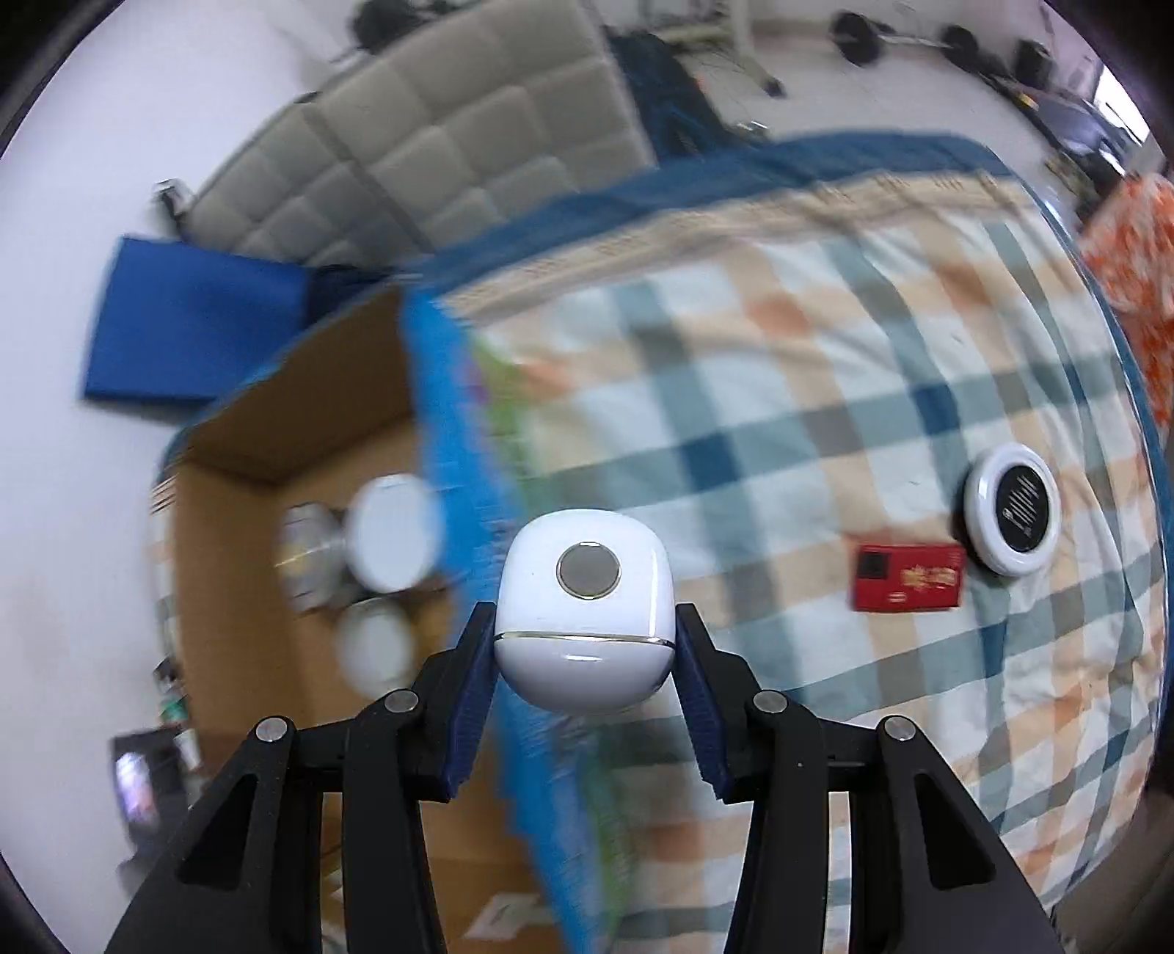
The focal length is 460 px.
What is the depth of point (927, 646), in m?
0.19
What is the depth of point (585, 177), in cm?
57.9
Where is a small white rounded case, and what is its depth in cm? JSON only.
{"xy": [585, 630], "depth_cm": 10.3}
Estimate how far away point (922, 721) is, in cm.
18.4
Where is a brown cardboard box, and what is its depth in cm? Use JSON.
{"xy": [323, 425], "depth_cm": 24.8}
